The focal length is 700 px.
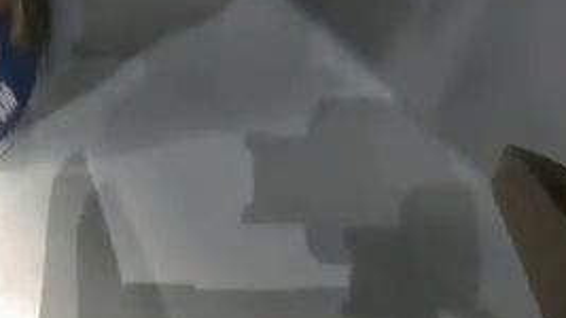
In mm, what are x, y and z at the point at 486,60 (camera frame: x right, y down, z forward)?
(60, -29, 218)

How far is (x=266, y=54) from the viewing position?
203 millimetres

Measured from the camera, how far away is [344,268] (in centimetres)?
19.2

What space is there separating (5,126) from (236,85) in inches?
2.59

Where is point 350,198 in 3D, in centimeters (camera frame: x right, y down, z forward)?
(1.8, 1.1, 19.7)

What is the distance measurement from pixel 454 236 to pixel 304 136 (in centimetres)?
5.0

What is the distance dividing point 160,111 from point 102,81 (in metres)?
0.018

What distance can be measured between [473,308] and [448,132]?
50 mm

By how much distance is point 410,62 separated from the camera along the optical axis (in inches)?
8.35

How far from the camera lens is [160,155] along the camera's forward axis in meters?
0.188

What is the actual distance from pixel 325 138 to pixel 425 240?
0.040m

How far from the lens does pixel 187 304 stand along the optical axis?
0.180 metres

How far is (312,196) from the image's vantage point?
0.195 meters

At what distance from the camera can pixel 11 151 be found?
18.0cm

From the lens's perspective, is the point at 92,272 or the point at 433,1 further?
the point at 433,1

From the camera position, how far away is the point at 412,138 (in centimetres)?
20.6

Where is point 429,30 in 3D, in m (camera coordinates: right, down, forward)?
(0.043, -0.038, 0.216)

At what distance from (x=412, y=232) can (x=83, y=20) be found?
0.363ft

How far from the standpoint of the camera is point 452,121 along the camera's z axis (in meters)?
0.210
